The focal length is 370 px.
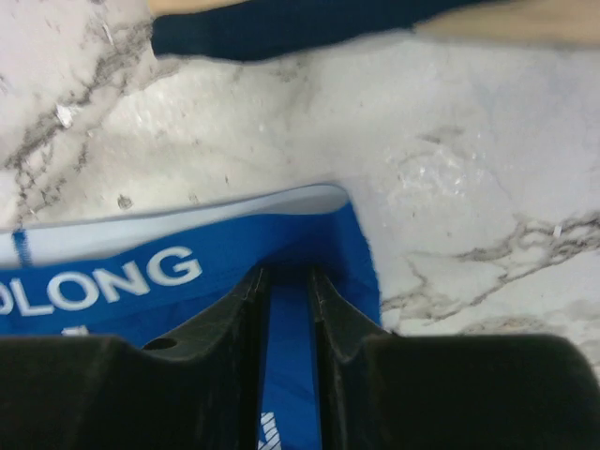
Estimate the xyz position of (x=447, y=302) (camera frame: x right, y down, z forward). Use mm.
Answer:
(61, 32, 155)

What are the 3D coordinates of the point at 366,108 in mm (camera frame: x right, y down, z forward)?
(22, -41, 127)

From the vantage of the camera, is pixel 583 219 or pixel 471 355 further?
pixel 583 219

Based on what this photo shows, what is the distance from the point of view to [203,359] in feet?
0.21

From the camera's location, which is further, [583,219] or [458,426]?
[583,219]

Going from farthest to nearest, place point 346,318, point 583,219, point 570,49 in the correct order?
point 583,219
point 570,49
point 346,318

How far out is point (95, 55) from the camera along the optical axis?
12.5cm

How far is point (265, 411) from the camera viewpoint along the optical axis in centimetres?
18.1

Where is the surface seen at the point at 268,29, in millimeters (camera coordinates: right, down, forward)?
(-10, -55, 102)

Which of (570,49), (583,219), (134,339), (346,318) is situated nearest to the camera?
(346,318)

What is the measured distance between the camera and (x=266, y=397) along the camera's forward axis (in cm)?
17.7

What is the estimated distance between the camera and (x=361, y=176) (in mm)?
137

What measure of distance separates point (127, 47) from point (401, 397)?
0.14 m

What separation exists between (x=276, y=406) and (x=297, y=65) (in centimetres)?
15.3

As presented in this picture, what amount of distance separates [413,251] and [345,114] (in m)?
0.06

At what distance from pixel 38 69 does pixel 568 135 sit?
18.8cm

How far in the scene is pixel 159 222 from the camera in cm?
14.8

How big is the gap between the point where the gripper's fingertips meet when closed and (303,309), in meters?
0.02

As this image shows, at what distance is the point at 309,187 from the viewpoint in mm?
139

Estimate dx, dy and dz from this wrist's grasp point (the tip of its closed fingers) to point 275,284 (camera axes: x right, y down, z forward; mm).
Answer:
(-6, 4, 4)

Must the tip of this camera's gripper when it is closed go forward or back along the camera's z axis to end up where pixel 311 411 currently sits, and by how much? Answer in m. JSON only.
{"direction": "forward", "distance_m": 0.030}

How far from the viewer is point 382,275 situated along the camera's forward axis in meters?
0.15

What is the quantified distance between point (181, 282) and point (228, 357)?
0.08 m

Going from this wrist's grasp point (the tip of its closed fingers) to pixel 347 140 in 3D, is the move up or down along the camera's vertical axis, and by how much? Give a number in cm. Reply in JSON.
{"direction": "up", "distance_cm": 5.1}

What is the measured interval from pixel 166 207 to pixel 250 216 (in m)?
0.03

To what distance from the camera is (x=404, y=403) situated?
0.03m

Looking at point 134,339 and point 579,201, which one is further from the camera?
point 134,339
